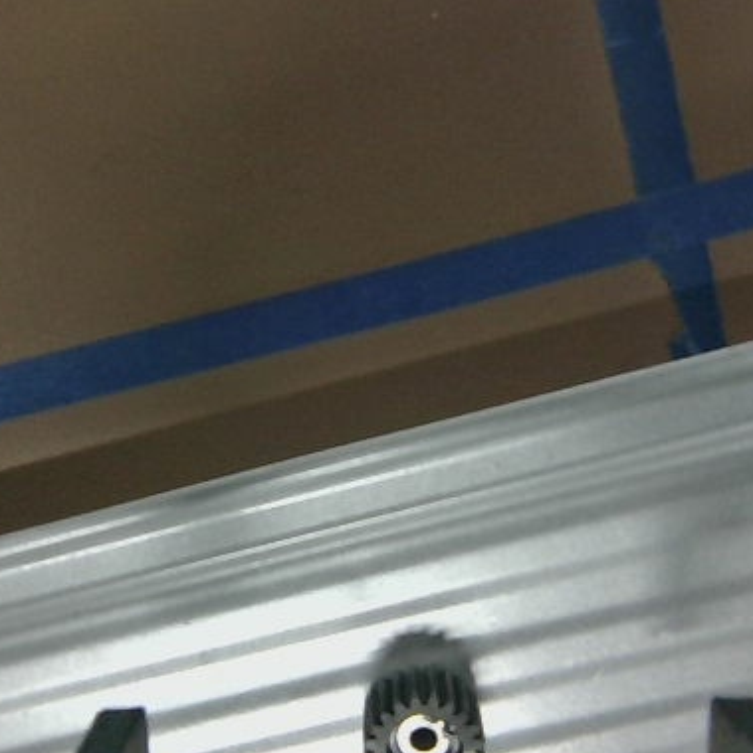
**In a selfie-style mirrored version of this photo, is the ribbed metal tray at 750,518 on the right side?**
no

**If I flick the ribbed metal tray at 750,518 sideways toward whichever left-or-right border of the image is closest, does it go left or right?**
right

